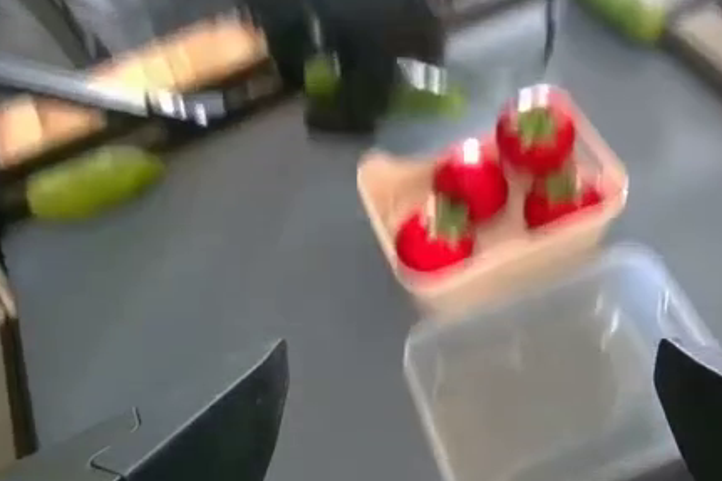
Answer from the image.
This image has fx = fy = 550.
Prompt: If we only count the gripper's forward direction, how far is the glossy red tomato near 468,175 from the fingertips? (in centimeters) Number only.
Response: 37.8

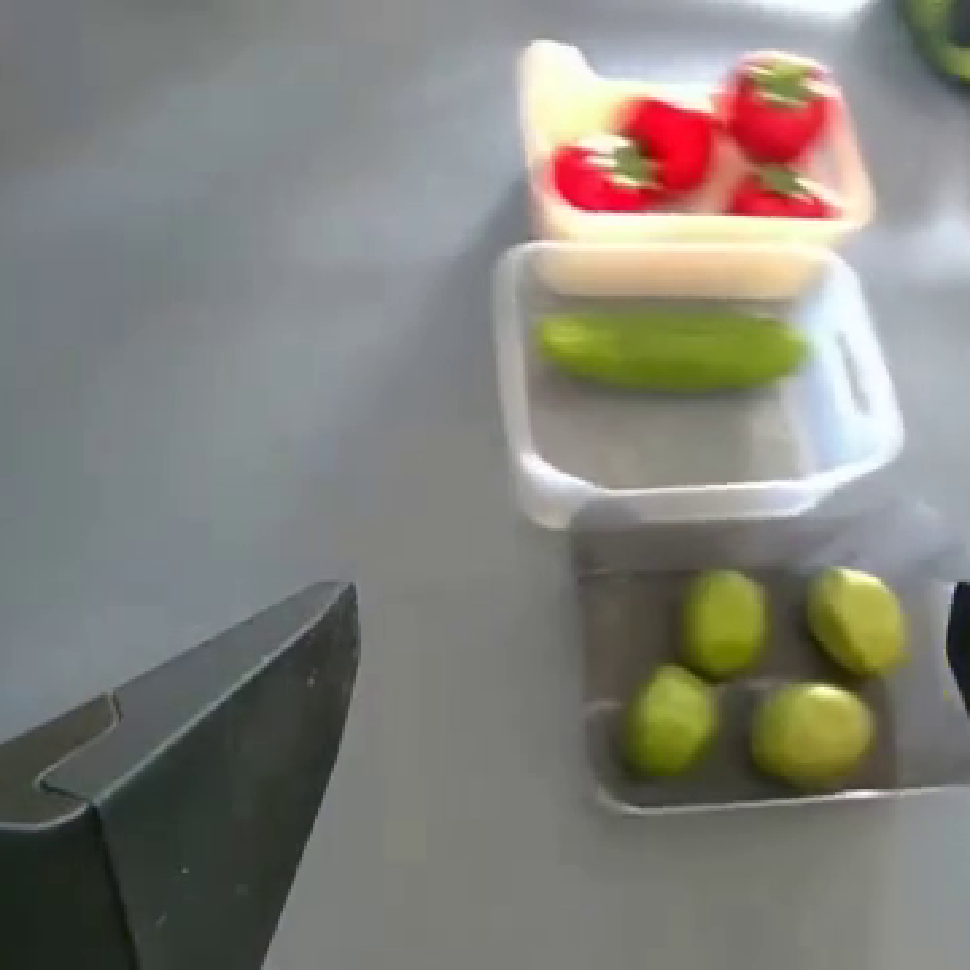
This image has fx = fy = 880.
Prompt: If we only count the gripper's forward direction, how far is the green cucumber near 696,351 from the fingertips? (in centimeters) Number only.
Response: 40.2

